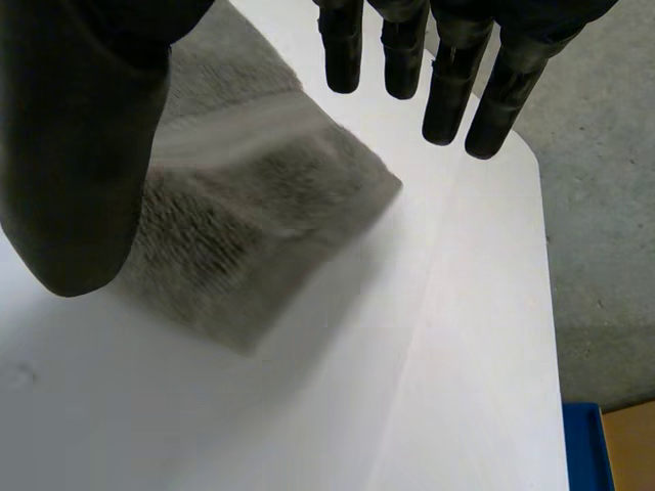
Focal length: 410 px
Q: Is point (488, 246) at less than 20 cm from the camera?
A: No.
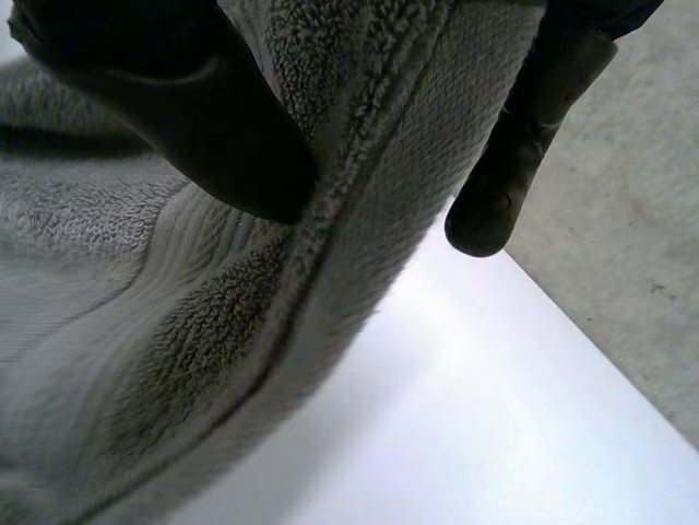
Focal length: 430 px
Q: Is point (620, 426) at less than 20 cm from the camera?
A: No.
